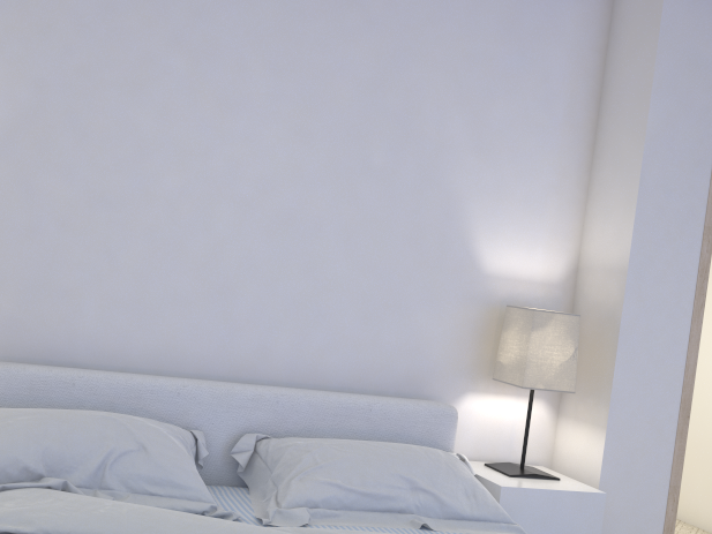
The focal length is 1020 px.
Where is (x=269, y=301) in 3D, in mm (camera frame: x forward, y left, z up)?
(3471, 296, -118)

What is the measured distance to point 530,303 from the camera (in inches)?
151

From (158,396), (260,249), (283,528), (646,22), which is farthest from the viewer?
(646,22)

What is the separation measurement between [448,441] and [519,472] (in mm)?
276

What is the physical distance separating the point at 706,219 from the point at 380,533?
71.5 inches

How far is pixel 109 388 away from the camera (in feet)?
10.2

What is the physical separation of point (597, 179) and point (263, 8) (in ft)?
4.56

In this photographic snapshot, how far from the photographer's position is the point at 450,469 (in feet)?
10.6

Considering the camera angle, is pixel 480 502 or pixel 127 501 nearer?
pixel 127 501

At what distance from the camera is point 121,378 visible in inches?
124

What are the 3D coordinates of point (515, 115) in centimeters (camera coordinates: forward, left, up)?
(379, -58, 55)

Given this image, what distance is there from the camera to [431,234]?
12.1 feet

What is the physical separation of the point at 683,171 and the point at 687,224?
0.19 metres

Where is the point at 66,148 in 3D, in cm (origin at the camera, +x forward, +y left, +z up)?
(320, 92, 38)

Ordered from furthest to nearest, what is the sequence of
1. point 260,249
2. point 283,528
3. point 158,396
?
point 260,249 → point 158,396 → point 283,528

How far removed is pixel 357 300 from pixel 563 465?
1008 mm

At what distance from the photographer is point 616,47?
3857mm

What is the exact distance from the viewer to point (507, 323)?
145 inches

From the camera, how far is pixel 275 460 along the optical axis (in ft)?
10.4

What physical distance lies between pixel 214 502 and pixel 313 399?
0.63 meters

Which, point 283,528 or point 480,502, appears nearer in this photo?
point 283,528

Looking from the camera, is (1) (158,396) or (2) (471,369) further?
(2) (471,369)

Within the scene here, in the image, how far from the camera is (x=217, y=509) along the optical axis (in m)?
2.91
